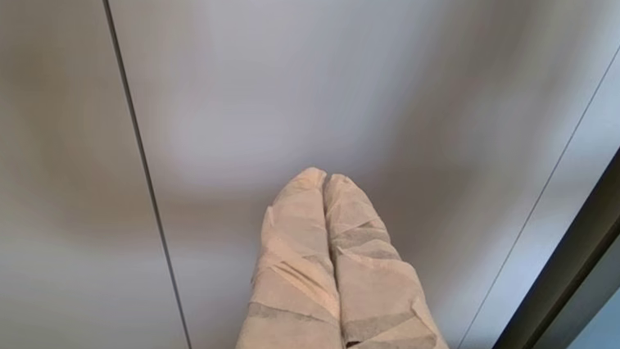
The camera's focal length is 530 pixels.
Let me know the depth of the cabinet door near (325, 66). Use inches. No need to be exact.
Estimated at 19 inches.
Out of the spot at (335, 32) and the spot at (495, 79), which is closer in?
The spot at (335, 32) is the nearer one.
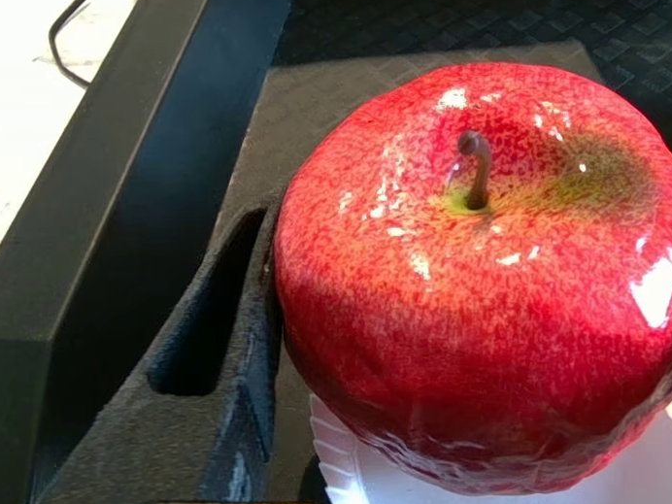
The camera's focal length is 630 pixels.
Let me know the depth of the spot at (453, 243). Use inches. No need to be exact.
Estimated at 3 inches.
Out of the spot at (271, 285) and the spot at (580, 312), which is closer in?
The spot at (580, 312) is the nearer one.
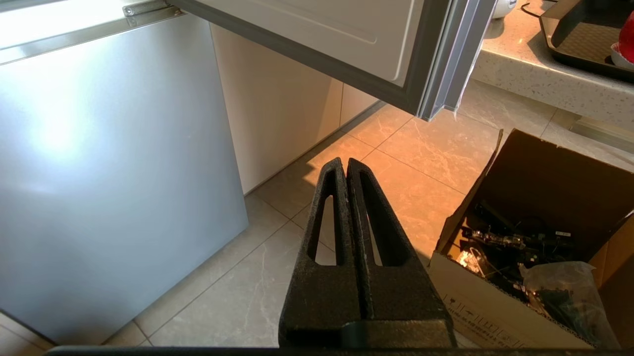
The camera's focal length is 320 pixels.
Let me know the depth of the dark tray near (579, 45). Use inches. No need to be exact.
Estimated at 17 inches.
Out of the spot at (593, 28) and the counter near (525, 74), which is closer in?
The counter near (525, 74) is the nearer one.
